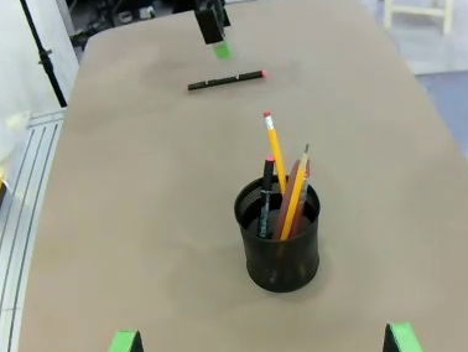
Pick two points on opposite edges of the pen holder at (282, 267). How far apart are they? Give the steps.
True size: about 12.0 cm
Opposite edges: (277, 177), (277, 291)
Size in pixels = 291 - 177 = 114 px
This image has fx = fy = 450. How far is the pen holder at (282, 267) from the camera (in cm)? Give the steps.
Distance = focal length * true size / size in pixels = 450 * 12.0 / 114 = 47.4 cm
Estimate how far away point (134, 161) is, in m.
0.64
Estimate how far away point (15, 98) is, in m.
1.89
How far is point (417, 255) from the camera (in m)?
0.49
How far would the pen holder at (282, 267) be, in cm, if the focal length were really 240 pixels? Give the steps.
Distance = focal length * true size / size in pixels = 240 * 12.0 / 114 = 25.3 cm
